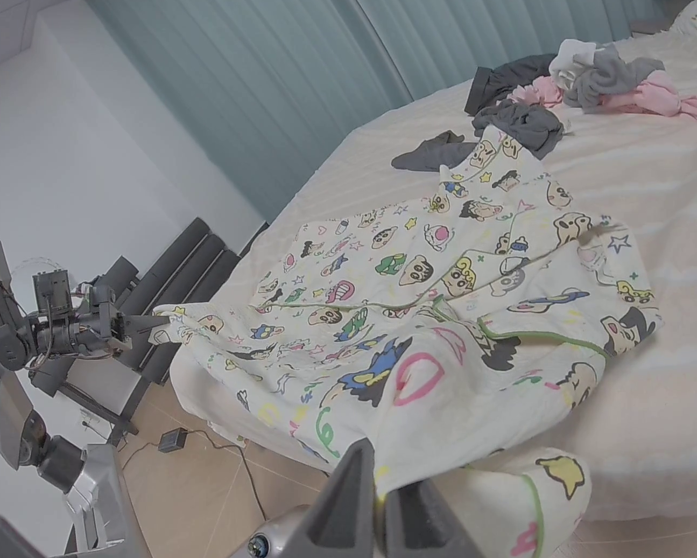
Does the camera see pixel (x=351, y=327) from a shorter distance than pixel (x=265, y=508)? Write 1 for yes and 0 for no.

1

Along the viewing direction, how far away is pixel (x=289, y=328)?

Roughly 38.9 cm.

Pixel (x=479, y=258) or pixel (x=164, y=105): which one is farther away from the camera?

I'd go with pixel (x=164, y=105).

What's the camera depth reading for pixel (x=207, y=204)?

Pixel (x=207, y=204) sits about 216.5 cm away.

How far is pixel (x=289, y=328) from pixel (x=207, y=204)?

Somewhere around 219.4 cm.

